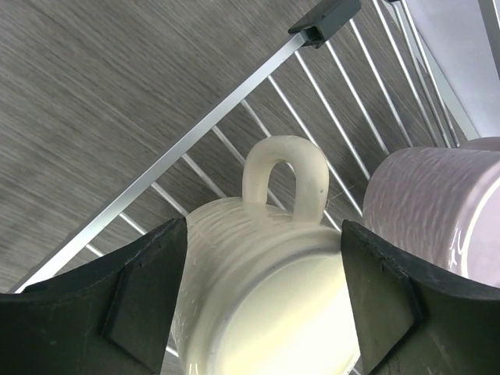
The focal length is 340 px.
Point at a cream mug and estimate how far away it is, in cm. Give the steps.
Position in the image: (264, 314)
Opposite edges: (187, 255), (340, 255)
Size in pixels = 340 - 187 = 153 px
Actual size ≈ 6.7 cm
Depth = focal length * actual size / size in pixels = 340 * 6.7 / 153 = 14.9 cm
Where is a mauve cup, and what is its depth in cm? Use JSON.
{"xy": [455, 207], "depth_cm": 19.7}
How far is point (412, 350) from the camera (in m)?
0.08
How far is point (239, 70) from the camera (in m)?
0.24
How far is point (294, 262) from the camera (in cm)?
13.2
